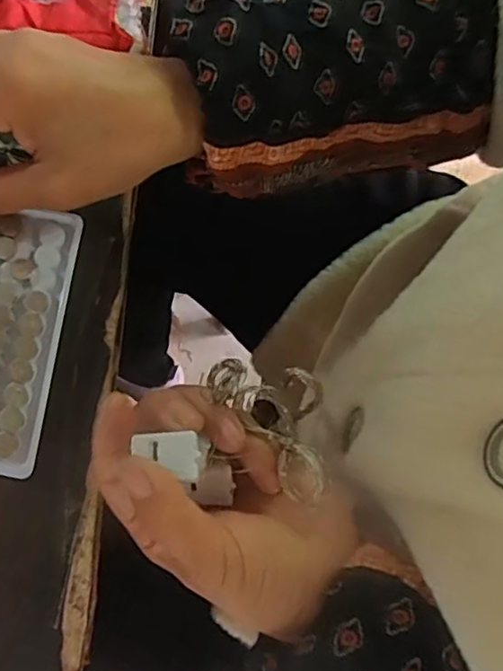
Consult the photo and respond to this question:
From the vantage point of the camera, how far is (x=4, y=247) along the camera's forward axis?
0.291 m

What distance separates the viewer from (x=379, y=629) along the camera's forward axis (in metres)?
0.263

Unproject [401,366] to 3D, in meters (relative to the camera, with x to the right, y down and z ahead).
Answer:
(0.062, 0.011, 0.279)

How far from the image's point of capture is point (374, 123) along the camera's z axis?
296 mm

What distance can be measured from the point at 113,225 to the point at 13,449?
4.86 inches

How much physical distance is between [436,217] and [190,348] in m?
0.669

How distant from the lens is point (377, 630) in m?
0.263

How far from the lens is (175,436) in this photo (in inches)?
9.87

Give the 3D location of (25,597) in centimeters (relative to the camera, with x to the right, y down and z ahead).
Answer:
(-10.8, 12.2, 29.4)

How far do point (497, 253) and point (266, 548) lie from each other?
143mm

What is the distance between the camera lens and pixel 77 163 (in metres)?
0.251

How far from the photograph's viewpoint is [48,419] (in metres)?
0.299

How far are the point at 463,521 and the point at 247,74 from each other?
0.629ft

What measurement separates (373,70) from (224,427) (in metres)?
0.171

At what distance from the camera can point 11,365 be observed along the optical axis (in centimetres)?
28.9

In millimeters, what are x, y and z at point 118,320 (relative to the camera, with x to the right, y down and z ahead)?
(-71, -9, 318)

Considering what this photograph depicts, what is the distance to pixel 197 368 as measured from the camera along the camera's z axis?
1.041 m

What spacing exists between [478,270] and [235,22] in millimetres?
140
